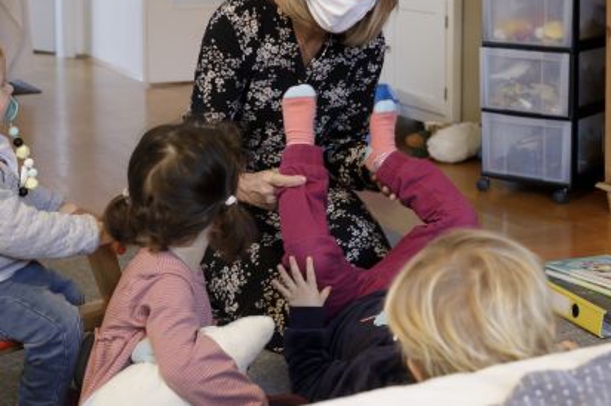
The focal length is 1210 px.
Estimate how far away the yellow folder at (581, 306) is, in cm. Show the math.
Edges: (548, 283), (606, 315)
Physical size ≈ 14.2 cm
Apparent size = √((606 - 548)² + (315 - 283)²) = 66 px
Depth = focal length · physical size / apparent size = 1210 · 14.2 / 66 = 260.3 cm
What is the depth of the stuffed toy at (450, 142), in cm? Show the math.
Edges: (426, 143), (480, 143)
Physical size ≈ 19.9 cm
Apparent size = 480 - 426 = 54 px
Depth = focal length · physical size / apparent size = 1210 · 19.9 / 54 = 445.9 cm
